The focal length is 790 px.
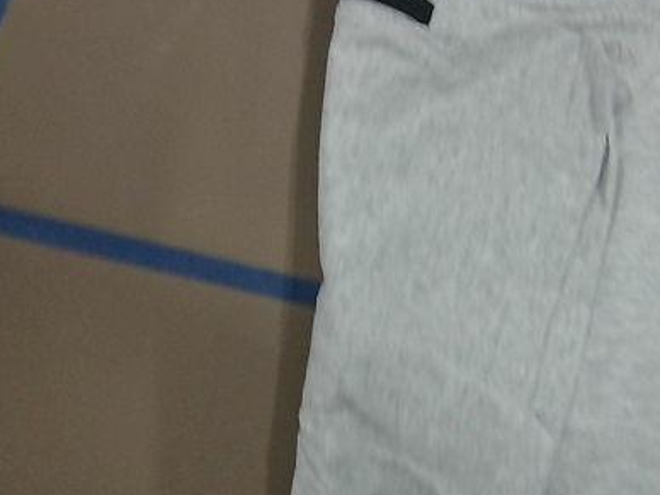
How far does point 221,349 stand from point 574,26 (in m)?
0.21

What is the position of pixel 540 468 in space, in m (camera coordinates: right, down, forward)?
(0.080, 0.084, 0.300)

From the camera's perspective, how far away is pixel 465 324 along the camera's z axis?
30.3 centimetres

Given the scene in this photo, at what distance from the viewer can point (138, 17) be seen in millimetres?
320

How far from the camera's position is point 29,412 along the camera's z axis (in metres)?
0.28

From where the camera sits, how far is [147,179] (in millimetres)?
306

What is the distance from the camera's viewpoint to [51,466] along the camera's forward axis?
277 mm

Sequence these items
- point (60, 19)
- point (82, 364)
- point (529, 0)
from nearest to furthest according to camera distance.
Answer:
point (82, 364), point (60, 19), point (529, 0)

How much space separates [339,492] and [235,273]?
0.09 meters

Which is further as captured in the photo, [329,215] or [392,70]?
[392,70]

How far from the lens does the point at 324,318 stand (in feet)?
0.95

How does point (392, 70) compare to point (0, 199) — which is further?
point (392, 70)

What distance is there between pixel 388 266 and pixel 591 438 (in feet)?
0.34

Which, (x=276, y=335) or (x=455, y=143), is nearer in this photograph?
(x=276, y=335)

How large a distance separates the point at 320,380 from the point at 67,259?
102 millimetres

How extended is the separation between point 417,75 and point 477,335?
110 mm

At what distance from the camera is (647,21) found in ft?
1.19

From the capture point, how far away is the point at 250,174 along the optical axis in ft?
1.03

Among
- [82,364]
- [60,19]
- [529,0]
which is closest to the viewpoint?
[82,364]

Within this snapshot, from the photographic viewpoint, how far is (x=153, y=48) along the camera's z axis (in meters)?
0.32

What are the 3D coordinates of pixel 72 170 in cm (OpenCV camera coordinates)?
(-9.7, -2.9, 30.2)

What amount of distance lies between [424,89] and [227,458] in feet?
0.54

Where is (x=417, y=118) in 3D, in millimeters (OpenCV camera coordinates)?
(36, -53, 322)
